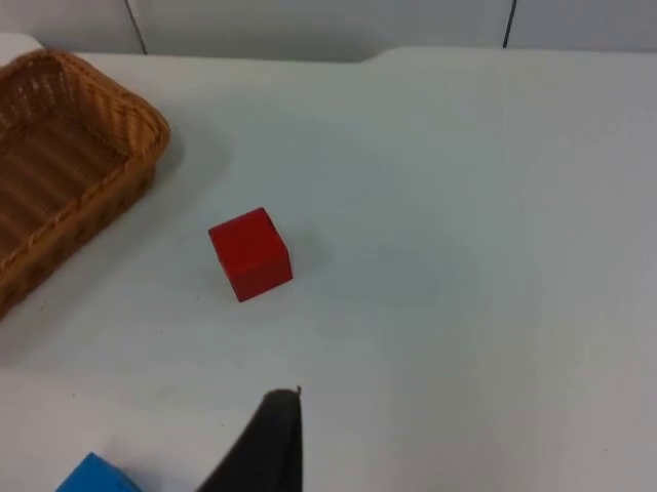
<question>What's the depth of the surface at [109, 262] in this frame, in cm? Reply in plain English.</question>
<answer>The camera sees the surface at [109, 262] at a depth of 54.4 centimeters.</answer>
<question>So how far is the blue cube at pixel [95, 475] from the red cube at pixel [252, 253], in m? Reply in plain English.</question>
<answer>In the real scene, the blue cube at pixel [95, 475] and the red cube at pixel [252, 253] are separated by 0.187 meters, point to point.</answer>
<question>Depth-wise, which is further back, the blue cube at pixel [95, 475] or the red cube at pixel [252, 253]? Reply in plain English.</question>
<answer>Depth comparison of the blue cube at pixel [95, 475] and the red cube at pixel [252, 253]: the farther is the red cube.</answer>
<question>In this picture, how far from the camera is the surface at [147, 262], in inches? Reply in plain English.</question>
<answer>Seen from the camera, the surface at [147, 262] lies at a depth of 21.3 inches.</answer>
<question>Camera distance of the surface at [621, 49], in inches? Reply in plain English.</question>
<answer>Relative to the camera, the surface at [621, 49] sits at a depth of 25.7 inches.</answer>
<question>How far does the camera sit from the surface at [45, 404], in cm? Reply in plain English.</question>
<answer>The surface at [45, 404] is at a depth of 48.1 centimeters.</answer>
